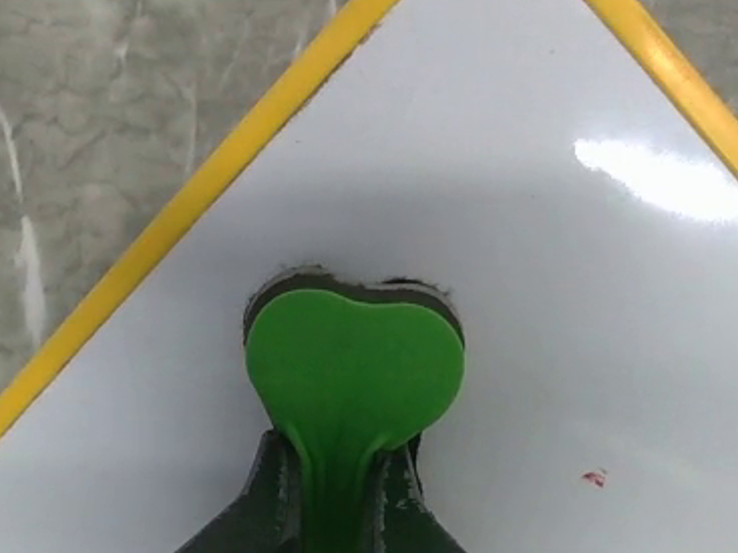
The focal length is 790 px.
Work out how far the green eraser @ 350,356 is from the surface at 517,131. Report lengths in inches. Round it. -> about 2 inches
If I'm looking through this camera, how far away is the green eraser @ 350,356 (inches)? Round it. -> about 5 inches
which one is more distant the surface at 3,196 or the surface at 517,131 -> the surface at 3,196
